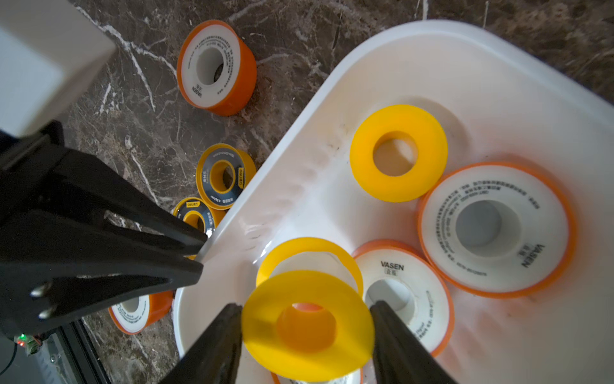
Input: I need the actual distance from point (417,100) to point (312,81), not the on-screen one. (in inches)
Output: 3.3
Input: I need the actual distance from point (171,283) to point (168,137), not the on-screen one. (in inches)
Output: 6.8
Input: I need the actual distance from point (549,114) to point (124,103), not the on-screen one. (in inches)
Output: 15.0
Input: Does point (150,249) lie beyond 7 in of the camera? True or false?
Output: False.
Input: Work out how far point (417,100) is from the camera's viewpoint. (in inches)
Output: 6.1
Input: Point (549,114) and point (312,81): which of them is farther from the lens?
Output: point (312,81)
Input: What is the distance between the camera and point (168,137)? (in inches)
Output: 9.5
